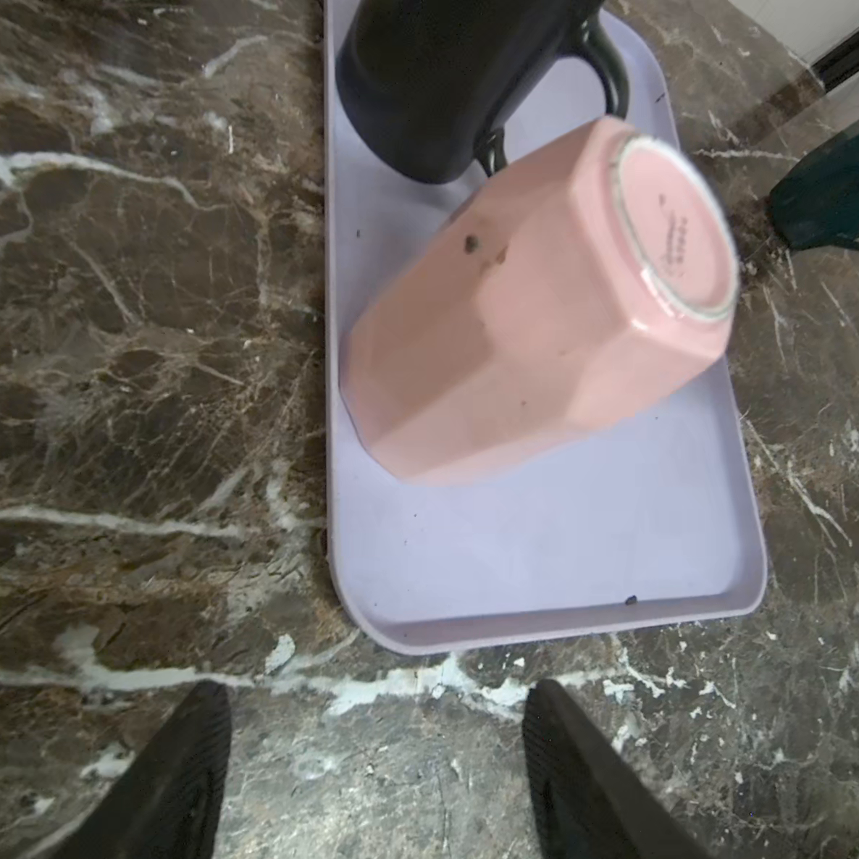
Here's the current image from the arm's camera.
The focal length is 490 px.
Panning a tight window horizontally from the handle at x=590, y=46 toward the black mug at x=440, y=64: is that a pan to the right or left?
Left.
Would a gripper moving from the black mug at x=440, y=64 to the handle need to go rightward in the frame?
Yes.
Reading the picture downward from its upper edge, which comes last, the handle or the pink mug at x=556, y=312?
The pink mug.
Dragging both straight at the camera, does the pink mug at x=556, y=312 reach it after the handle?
No.
